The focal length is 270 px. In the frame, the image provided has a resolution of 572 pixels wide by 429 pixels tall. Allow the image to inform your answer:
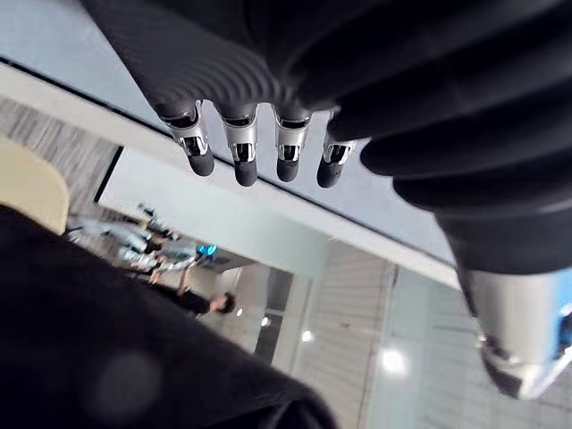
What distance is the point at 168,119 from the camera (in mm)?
131

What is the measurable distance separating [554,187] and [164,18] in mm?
120

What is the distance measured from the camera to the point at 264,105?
44.9 cm

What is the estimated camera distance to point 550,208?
80 mm

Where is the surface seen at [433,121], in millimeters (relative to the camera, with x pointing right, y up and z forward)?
(39, 28, 74)

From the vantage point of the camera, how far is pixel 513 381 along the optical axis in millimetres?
183

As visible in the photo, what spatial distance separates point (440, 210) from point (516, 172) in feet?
0.079

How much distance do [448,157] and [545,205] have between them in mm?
32

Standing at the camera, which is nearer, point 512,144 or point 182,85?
point 512,144

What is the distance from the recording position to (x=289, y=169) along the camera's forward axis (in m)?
0.195

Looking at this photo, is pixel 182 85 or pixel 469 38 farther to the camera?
pixel 182 85

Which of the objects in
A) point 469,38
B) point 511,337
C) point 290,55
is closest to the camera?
point 469,38

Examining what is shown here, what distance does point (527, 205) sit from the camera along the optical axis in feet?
0.266

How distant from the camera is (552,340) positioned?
0.143 meters

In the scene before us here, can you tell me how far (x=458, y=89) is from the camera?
0.070 metres

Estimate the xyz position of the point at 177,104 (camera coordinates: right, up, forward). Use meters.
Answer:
(-0.049, 0.050, 0.114)

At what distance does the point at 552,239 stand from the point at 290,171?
0.146 meters

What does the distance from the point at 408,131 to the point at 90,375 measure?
5.81 inches

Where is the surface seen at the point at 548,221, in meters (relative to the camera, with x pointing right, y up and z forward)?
(0.088, 0.001, 0.093)

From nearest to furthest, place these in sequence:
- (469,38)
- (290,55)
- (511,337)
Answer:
(469,38) < (290,55) < (511,337)

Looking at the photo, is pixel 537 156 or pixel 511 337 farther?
pixel 511 337

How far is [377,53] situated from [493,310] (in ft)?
0.420

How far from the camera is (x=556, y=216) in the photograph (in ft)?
0.287
